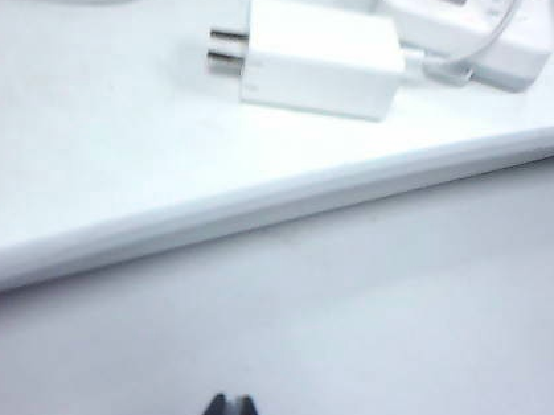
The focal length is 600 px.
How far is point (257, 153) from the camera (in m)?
0.239
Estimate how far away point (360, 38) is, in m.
0.258
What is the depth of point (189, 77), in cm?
26.6
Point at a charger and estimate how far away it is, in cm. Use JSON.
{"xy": [304, 57], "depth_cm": 24.5}
